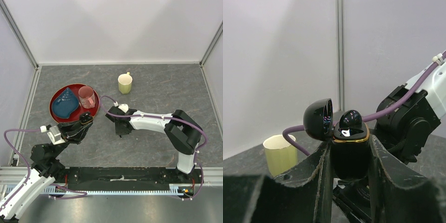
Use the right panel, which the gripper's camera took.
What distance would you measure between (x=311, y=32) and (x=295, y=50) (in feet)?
0.38

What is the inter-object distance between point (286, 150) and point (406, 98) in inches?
13.97

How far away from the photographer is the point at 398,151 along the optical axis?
257 millimetres

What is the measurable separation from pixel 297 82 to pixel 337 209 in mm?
576

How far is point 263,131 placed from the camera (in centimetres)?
80.6

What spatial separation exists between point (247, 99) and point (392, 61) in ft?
1.97

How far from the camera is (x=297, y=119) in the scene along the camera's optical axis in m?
0.92

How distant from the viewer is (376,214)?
0.276 ft

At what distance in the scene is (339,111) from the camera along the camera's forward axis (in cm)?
109.3

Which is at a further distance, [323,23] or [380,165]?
[323,23]

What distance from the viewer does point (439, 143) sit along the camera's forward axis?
71.2 cm

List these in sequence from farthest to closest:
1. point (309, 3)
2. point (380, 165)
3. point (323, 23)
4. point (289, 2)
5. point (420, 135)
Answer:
1. point (323, 23)
2. point (309, 3)
3. point (289, 2)
4. point (420, 135)
5. point (380, 165)

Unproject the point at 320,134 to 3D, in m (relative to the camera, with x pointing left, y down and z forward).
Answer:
(0.007, 0.013, 0.113)

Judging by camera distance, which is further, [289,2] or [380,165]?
[289,2]

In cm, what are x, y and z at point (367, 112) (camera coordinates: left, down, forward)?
(-17.3, 0.4, 102.1)

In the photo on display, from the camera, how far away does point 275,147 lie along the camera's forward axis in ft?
1.78

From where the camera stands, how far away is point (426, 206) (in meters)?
0.04

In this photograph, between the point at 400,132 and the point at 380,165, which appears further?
the point at 400,132

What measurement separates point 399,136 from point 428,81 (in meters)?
0.09

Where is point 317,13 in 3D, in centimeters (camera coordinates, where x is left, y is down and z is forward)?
(7.4, -42.8, 87.8)

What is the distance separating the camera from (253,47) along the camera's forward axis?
71.0 centimetres

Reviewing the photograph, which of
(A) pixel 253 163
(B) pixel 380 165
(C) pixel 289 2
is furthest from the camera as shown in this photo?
(C) pixel 289 2

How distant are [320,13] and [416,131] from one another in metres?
0.81
